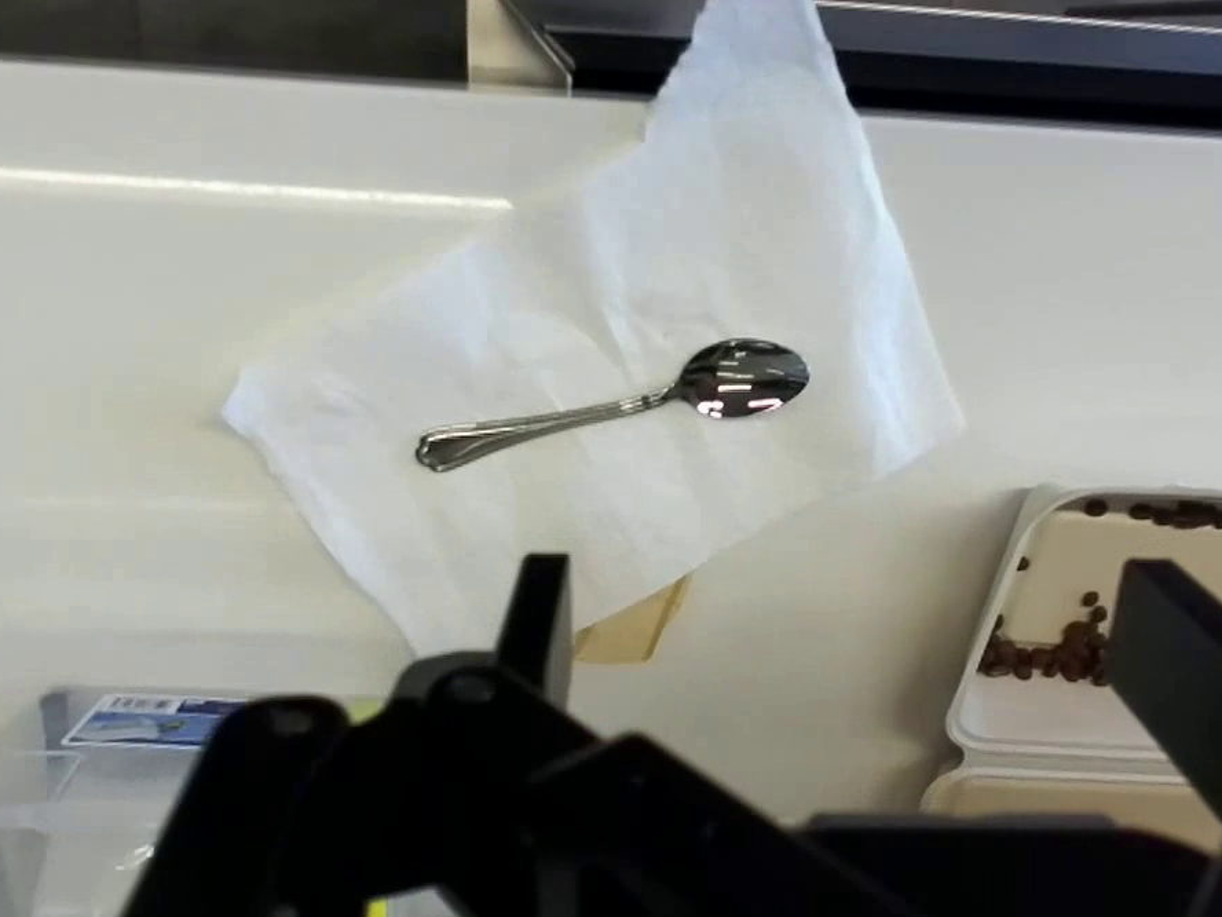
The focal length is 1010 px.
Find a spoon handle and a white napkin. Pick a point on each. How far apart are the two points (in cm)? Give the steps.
Spoon handle: at (460, 441), depth ≈ 43.5 cm
White napkin: at (724, 238), depth ≈ 40.8 cm
Offset in the image plane ≈ 13.8 cm
Depth offset = 43.5 − 40.8 = 2.7 cm
Straight-line distance = √(offset in the image plane² + depth offset²) = √(13.8² + 2.7²) = 14.1 cm
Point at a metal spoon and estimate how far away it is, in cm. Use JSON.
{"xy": [742, 379], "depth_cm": 43.2}
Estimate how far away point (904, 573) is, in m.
0.482
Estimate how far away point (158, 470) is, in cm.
43.0
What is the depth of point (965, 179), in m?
0.407
